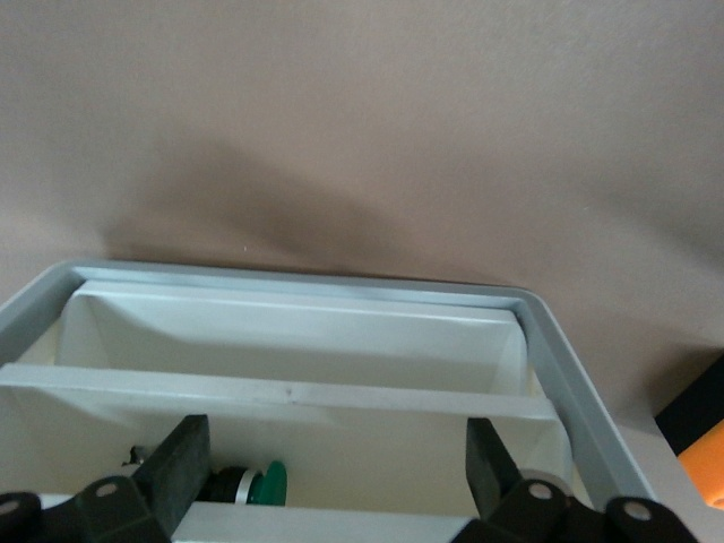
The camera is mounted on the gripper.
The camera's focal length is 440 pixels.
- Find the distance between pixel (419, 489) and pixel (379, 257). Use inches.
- About 5.0in
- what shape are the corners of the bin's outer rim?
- The visible corners of the rim are rounded.
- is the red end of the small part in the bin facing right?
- It faces right, but it's green, not red.
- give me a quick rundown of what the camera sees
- A white bin with a grey rim and dividers sits against a plain beige surface, with black gripper fingers reaching in at the bottom. A small black part with a light ring and a green end is lying in the bin near the left finger. Part of a black and orange object shows at the right edge.
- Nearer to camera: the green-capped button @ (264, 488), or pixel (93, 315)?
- The green-capped button @ (264, 488)
